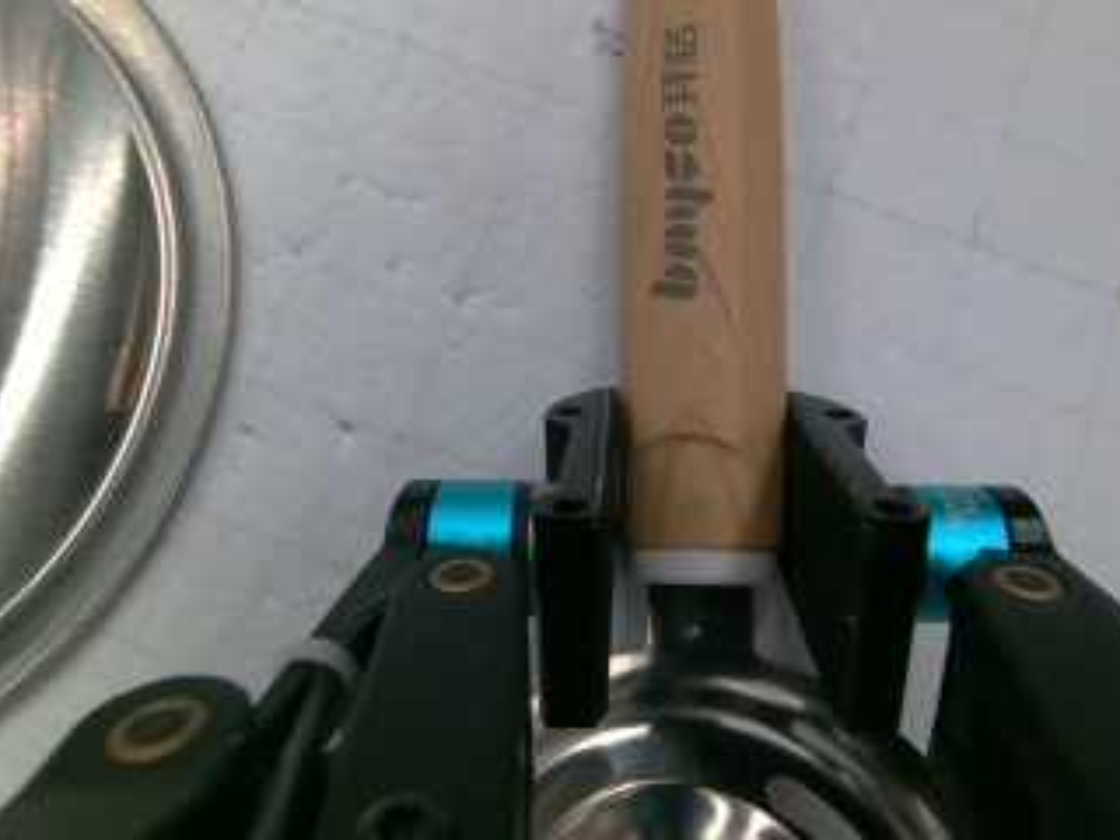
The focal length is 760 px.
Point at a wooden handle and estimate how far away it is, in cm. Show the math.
Location: (701, 358)
Edges: (621, 276), (782, 276)
Apparent size = 782 - 621 = 161 px
Real size ≈ 1.9 cm
Depth = focal length · real size / apparent size = 760 · 1.9 / 161 = 9.0 cm
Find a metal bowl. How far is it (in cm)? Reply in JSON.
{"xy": [54, 208], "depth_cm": 11.1}
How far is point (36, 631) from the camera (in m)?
0.104
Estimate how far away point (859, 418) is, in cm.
9.1
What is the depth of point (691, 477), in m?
0.085
